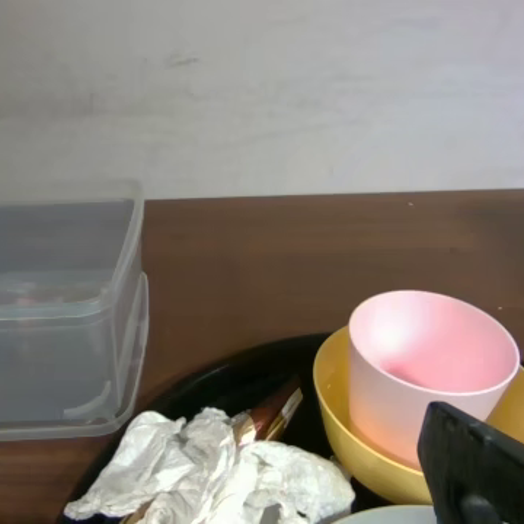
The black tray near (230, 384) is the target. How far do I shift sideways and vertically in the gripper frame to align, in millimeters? It's 25 millimeters right and 144 millimeters down.
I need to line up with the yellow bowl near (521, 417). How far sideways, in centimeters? I'd say 17.7 centimeters right.
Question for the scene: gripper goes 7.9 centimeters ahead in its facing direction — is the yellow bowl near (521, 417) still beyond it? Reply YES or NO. YES
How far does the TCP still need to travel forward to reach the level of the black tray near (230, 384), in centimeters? It's 18.3 centimeters.
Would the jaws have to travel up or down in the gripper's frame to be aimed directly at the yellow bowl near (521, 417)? Go down.
